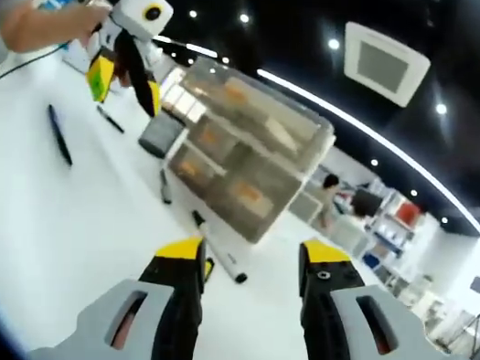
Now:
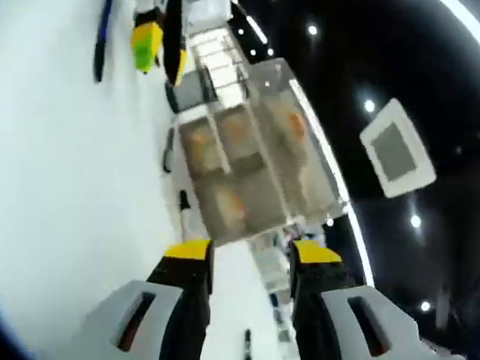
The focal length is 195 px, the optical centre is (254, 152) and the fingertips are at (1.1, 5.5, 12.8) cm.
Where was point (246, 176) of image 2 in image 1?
[243, 165]
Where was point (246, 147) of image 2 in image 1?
[227, 144]
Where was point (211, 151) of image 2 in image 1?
[203, 166]
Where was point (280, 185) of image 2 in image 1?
[270, 153]
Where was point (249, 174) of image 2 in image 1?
[243, 161]
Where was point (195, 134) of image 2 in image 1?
[184, 163]
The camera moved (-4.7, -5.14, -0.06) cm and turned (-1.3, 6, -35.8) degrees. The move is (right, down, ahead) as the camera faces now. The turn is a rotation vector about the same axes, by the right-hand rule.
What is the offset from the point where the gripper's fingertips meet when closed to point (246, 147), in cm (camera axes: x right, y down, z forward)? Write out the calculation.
In image 1: (227, 144)
Lens distortion: small
With the camera's turn undone = (227, 144) rotated by (1.3, -6, 35.8) degrees = (218, 119)
Disparity in x = 218 - 246 = -28 px
Pixels from centre = 218 - 254 = -36 px
Depth = (focal length * move right - pixels from centre * move ahead) / disparity = (195 * (-4.7) - (-36) * (-0.06)) / (-28) = (-916.5 - 2.16) / (-28) = -918.66 / (-28) = 32.8 cm
Right of the camera = (x - centre x) * depth / focal length = (246 - 254) * 32.8 / 195 = -1.3 cm
Down from the camera = (y - centre y) * depth / focal length = (147 - 152) * 32.8 / 195 = -0.8 cm
From the fingertips = (right, down, depth) - fingertips = (-1.3, -0.8, 32.8) - (1.1, 5.5, 12.8) = (-2.4, -6.3, 20.0) cm
Is that point where the fingertips would close? no
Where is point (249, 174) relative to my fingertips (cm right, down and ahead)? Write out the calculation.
In image 1: (243, 161)
Lens distortion: small
With the camera's turn undone = (243, 161) rotated by (1.3, -6, 35.8) degrees = (222, 142)
Disparity in y = 142 - 174 = -32 px
Pixels from centre = 142 - 152 = -10 px
Depth = (focal length * move down - pixels from centre * move ahead) / disparity = (195 * (-5.14) - (-10) * (-0.06)) / (-32) = (-1002.3 - 0.6) / (-32) = -1002.9 / (-32) = 31.3 cm
Right of the camera = (x - centre x) * depth / focal length = (249 - 254) * 31.3 / 195 = -0.8 cm
Down from the camera = (y - centre y) * depth / focal length = (174 - 152) * 31.3 / 195 = 3.5 cm
From the fingertips = (right, down, depth) - fingertips = (-0.8, 3.5, 31.3) - (1.1, 5.5, 12.8) = (-1.9, -2.0, 18.5) cm
Is that point where the fingertips would close? no
